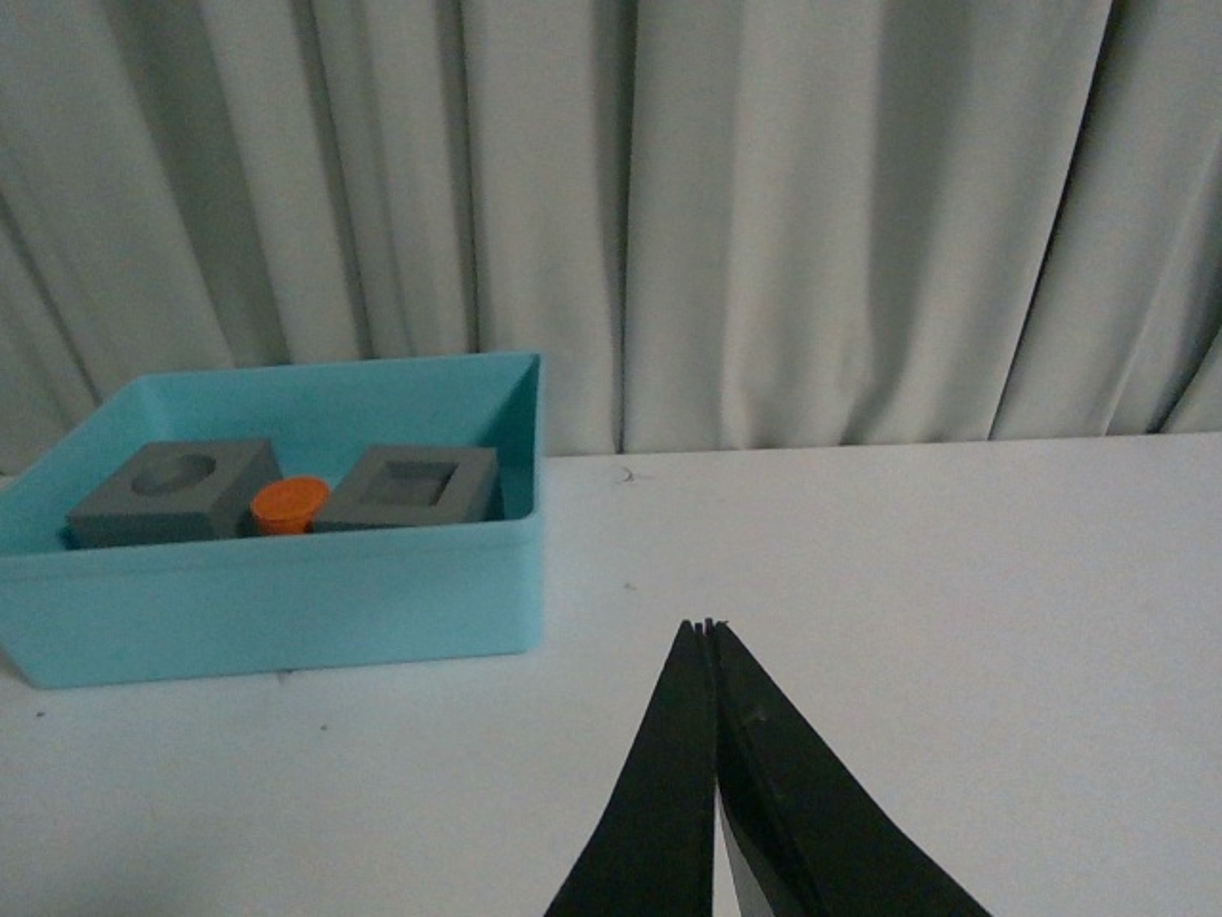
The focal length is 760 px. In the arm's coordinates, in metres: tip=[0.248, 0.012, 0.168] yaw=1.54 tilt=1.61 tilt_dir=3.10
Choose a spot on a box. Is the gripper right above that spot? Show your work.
Box: at (447, 581)
Where the gripper would land: below the image
Offset right in the image ~ -0.103 m
Offset up in the image ~ 0.260 m
Image right, in the arm's axes = (cos(yaw), sin(yaw)) = (cos(1.54), sin(1.54)) = (0.031, 1.000)
Image up, in the arm's axes = (-sin(yaw), cos(yaw)) = (-1.000, 0.031)
Move = offset right * image right + offset up * image up = -0.103 * (0.031, 1.000) + 0.260 * (-1.000, 0.031) = (-0.263, -0.095) m
Goal = tip + move = (0.248, 0.012) + (-0.263, -0.095) = (-0.015, -0.083) m
Length of the move = sqrt((-0.263)**2 + (-0.095)**2) = 0.280 m
Lined up (within 0.02 m)? 0.280 >= 0.02, so no
